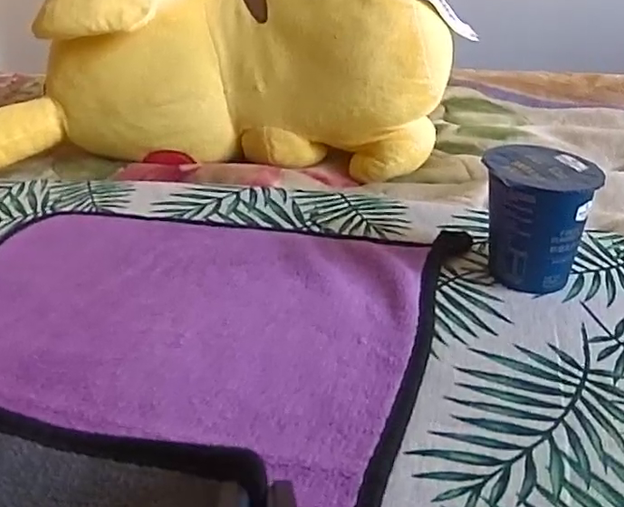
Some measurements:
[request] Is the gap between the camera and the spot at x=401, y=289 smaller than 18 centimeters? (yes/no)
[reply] no
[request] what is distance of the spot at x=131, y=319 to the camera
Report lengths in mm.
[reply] about 332 millimeters
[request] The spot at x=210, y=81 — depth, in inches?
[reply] about 22.2 inches
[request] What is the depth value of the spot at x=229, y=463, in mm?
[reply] about 142 millimeters
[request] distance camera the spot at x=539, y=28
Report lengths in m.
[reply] about 1.410 meters
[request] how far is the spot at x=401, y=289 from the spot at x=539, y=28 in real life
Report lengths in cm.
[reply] about 127.8 centimeters
